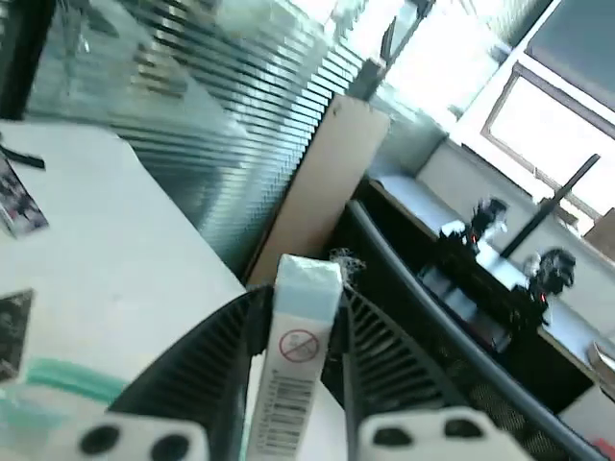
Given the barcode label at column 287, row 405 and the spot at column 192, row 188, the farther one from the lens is the spot at column 192, row 188.
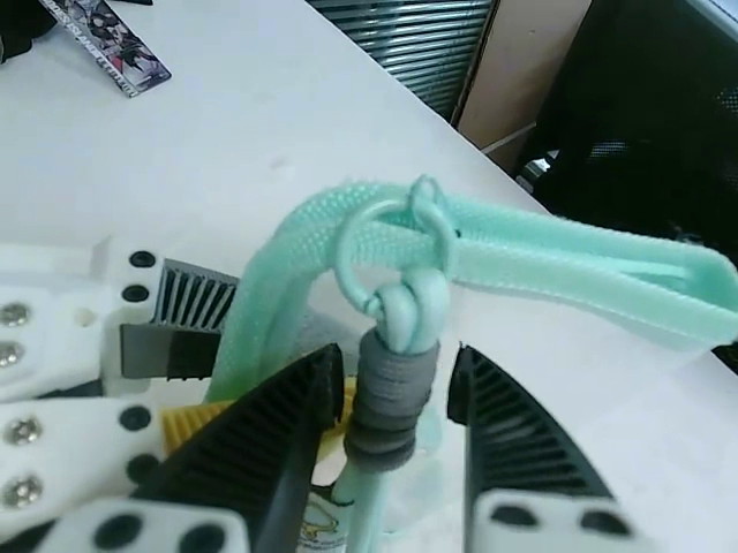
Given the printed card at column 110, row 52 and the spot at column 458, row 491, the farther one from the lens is the printed card at column 110, row 52.
